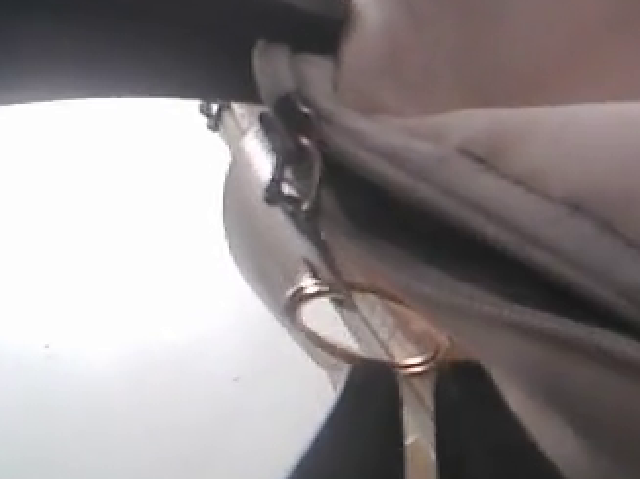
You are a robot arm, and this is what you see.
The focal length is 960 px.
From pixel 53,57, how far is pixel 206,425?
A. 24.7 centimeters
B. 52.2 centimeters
A

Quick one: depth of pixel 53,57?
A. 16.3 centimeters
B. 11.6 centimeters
A

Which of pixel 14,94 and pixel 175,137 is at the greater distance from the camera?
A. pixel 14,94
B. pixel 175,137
B

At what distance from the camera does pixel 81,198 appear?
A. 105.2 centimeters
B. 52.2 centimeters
B

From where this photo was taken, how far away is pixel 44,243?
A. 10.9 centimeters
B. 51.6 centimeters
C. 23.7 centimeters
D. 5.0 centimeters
B

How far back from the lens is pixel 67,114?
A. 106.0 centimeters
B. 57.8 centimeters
B

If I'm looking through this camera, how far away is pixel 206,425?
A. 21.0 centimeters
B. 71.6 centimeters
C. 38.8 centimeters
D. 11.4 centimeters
C

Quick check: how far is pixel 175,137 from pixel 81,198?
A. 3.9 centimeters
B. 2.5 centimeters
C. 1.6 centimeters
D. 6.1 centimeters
D

